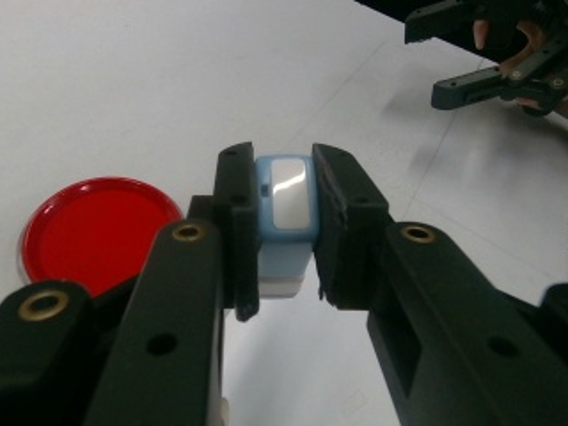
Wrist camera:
Q: Could you tell me how far apart the small blue block at pixel <283, 208> and the surface at <226, 135> really are? [metres]
A: around 0.173 metres
Q: Please determine how far apart the surface at <167, 105> and the surface at <552, 59> are. [metres]
A: around 0.252 metres
Q: Guess how far the surface at <552, 59> is from the lens. [metres]
A: around 0.254 metres
Q: Pick the farther one: the surface at <499, 84> or the small blue block at pixel <283, 208>.
A: the surface at <499, 84>
Q: How far into the scene is the surface at <167, 105>, counting from the camera? [metres]
A: around 0.267 metres
Q: Find the depth of the surface at <116, 268>. [metres]
A: around 0.174 metres
